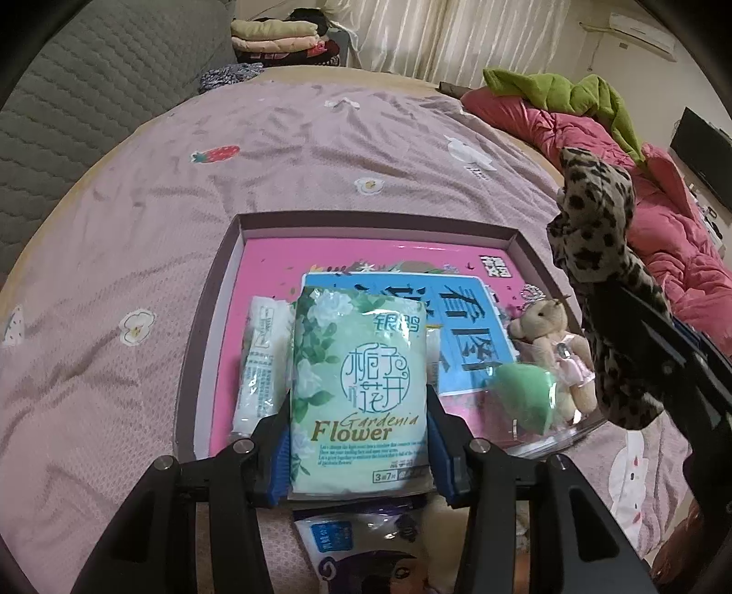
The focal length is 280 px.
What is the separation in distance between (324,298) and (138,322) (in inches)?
7.12

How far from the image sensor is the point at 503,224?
1.046 feet

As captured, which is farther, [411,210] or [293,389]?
[411,210]

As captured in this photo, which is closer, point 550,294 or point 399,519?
point 399,519

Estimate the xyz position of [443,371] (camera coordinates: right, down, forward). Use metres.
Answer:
(0.057, 0.037, 0.194)

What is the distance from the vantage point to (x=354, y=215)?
25.4cm

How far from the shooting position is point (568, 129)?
55.3 centimetres

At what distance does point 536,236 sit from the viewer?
12.57 inches

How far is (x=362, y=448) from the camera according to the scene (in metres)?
0.087

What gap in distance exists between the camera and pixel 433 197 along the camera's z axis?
0.322m

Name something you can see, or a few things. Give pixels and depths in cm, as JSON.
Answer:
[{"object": "green tissue pack", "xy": [359, 389], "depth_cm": 9.3}, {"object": "shallow box", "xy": [215, 297], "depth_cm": 18.9}]

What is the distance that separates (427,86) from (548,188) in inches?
41.62

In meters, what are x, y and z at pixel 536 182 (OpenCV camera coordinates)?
(0.352, -0.279, 0.441)

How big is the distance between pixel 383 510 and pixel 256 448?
0.094 metres

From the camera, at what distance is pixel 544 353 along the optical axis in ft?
0.594

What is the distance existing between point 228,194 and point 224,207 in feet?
0.084

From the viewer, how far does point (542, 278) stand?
0.810ft

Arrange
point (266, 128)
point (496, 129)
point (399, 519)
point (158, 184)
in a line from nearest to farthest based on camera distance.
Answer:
1. point (399, 519)
2. point (158, 184)
3. point (266, 128)
4. point (496, 129)
